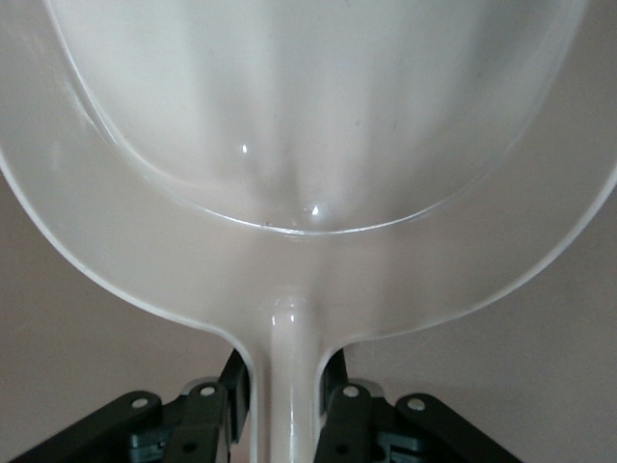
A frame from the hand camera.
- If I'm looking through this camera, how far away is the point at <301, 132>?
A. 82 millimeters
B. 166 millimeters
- B
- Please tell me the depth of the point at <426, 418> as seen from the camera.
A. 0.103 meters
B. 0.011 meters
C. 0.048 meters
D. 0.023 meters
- A
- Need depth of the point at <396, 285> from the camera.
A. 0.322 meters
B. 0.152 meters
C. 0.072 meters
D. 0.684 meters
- B
